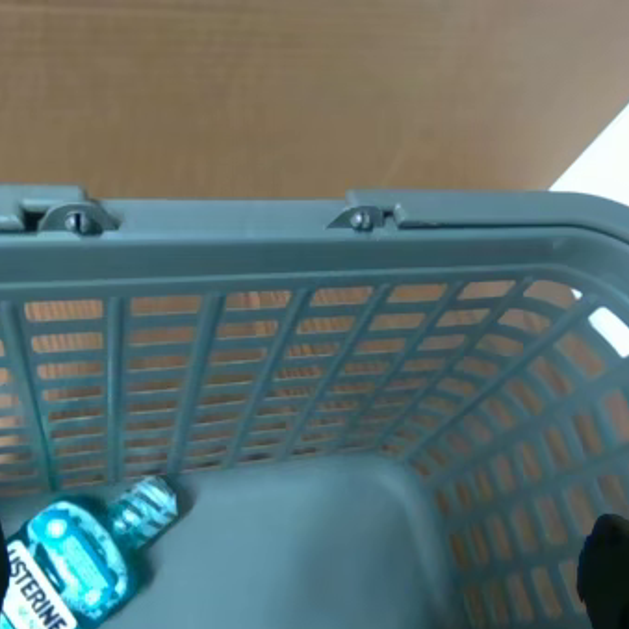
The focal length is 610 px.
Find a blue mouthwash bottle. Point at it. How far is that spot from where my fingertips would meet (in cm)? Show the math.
Where the fingertips would meet: at (283, 548), depth ~ 9.5 cm
Blue mouthwash bottle: at (73, 548), depth ~ 33.3 cm
Ahead = object depth - fingertip depth = 33.3 - 9.5 = 23.8 cm
Right of the fingertips ~ -11.9 cm
Down from the fingertips ~ 8.4 cm
Distance = sqrt(ahead**2 + right**2 + down**2) = sqrt(23.8**2 + (-11.9)**2 + 8.4**2) = 27.9 cm
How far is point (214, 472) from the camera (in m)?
0.40
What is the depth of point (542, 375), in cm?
31.8
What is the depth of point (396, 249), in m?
0.23
